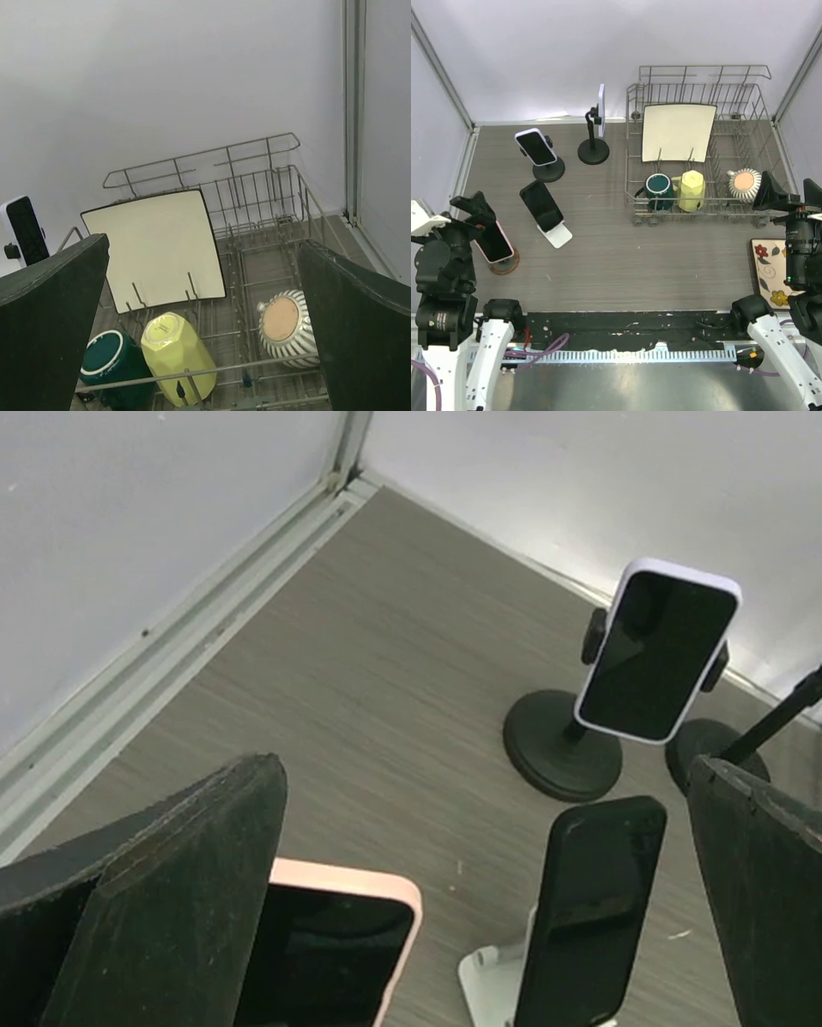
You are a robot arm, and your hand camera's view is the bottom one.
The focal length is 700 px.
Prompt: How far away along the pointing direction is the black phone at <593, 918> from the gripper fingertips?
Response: Still 64 mm.

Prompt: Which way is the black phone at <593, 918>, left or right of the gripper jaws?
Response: Should be right.

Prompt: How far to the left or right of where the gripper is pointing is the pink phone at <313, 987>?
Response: Looks like 74 mm left.

